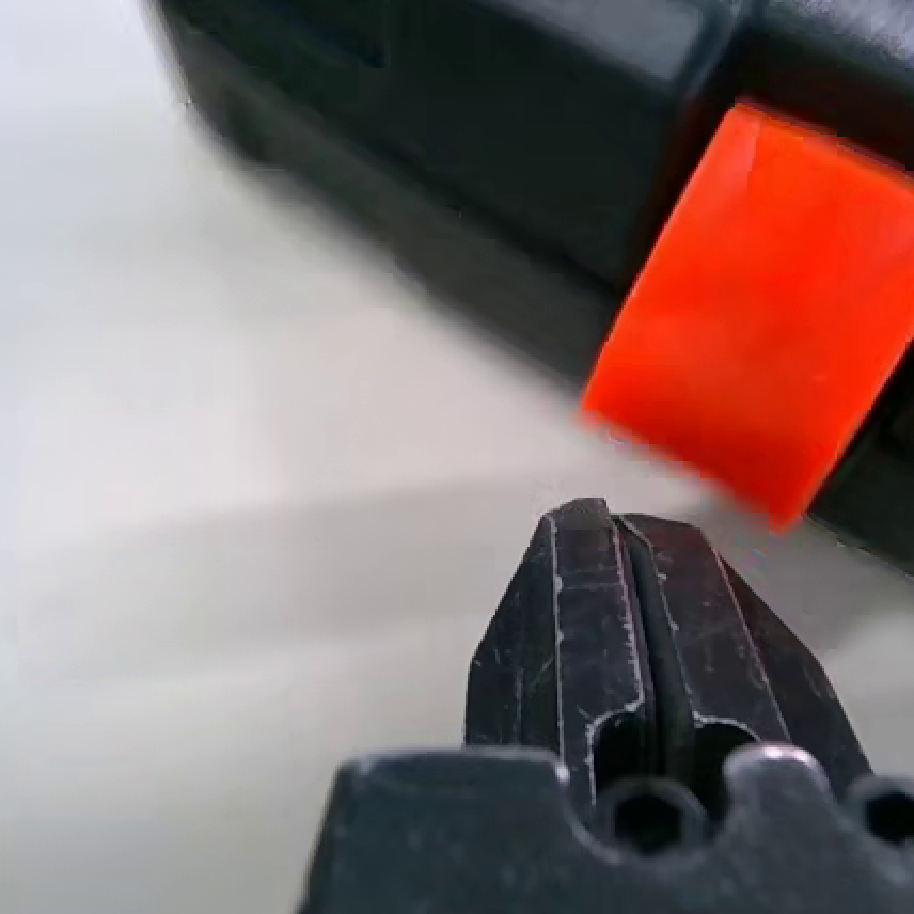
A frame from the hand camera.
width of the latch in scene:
2.9 centimeters.
